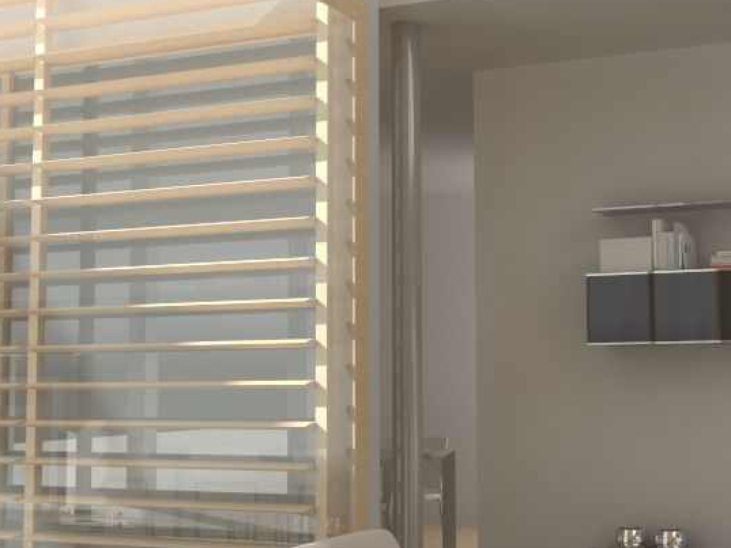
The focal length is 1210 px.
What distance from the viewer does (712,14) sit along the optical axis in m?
4.86

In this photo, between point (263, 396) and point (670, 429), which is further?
point (670, 429)

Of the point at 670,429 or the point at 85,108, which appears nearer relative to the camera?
the point at 85,108

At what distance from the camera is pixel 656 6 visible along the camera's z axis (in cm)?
477

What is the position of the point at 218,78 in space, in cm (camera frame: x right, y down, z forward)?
(-46, -62, 385)

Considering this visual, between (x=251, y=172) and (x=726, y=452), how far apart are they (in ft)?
8.26

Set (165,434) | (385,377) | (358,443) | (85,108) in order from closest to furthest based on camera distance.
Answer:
(85,108), (165,434), (358,443), (385,377)

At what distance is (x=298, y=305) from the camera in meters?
4.22

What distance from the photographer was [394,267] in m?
4.97

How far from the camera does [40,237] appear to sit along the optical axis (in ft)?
10.3

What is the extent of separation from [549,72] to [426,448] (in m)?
3.34

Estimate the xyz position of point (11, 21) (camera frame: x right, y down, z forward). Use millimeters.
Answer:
(-871, -626, 3068)

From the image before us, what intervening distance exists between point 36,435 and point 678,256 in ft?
9.70

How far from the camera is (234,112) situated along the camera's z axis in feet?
12.9

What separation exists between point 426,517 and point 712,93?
5.52 meters

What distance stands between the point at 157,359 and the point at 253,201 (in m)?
0.72

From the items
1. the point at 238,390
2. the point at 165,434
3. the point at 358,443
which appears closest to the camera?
the point at 165,434

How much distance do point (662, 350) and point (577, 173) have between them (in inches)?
35.9

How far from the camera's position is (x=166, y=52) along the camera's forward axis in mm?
3618

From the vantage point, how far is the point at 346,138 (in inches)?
180

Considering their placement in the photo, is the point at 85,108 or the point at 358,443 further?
the point at 358,443

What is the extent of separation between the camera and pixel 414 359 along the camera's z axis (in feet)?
16.1

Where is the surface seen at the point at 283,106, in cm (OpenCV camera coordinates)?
(-28, -58, 419)
